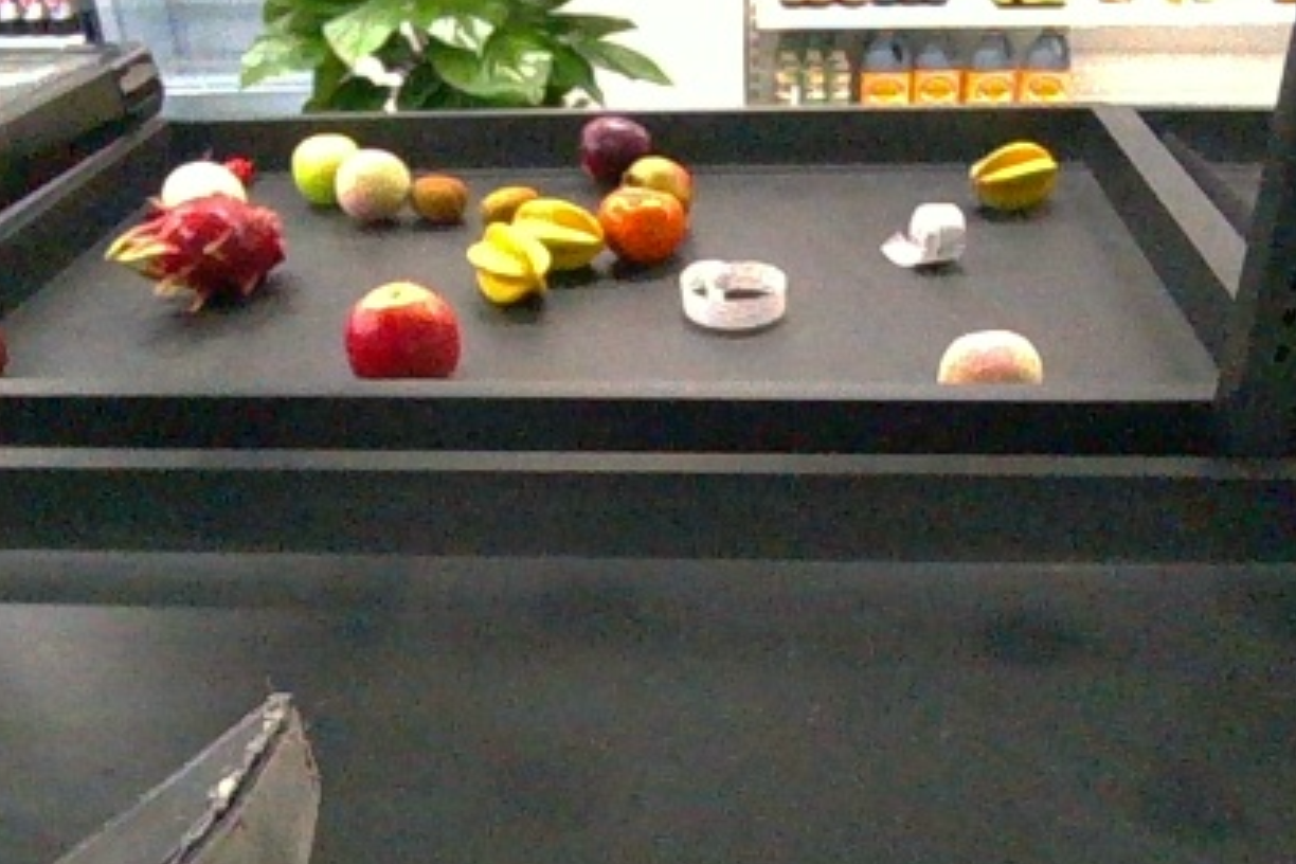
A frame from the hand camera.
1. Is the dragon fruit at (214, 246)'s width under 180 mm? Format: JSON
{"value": true}
